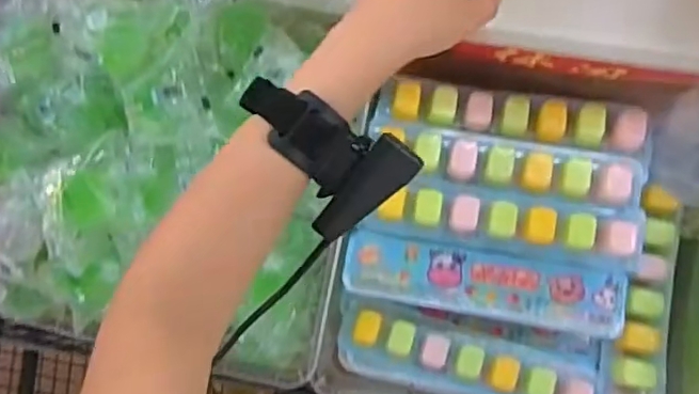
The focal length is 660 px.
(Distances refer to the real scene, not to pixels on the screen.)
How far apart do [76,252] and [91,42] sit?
0.531 ft

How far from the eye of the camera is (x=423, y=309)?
0.56m

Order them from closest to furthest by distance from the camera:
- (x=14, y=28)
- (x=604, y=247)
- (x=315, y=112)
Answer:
(x=315, y=112) < (x=14, y=28) < (x=604, y=247)

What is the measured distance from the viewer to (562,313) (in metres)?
0.53

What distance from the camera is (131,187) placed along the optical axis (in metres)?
0.48

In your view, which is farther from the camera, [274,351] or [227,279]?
[274,351]

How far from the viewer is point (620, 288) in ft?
1.75

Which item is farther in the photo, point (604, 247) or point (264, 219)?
point (604, 247)

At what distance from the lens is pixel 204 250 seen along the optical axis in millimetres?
336

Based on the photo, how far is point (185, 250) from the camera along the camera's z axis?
0.33 metres

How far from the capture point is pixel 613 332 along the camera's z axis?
0.53m

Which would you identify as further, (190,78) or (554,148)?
(554,148)

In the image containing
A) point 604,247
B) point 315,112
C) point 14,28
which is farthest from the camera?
point 604,247

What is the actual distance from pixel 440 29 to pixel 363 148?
86mm

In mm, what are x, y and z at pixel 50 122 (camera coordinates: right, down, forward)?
(-227, -57, 490)

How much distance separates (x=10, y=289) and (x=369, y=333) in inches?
11.84

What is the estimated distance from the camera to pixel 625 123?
53.8 cm

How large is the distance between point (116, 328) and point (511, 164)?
0.34m

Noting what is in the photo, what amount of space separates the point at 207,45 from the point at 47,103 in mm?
130

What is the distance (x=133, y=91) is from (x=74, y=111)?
5.8 cm

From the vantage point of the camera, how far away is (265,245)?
36.5 cm

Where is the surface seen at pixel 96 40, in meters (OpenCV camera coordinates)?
(-0.180, -0.112, 0.459)

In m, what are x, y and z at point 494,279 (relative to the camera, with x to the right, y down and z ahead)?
(0.118, 0.067, 0.540)
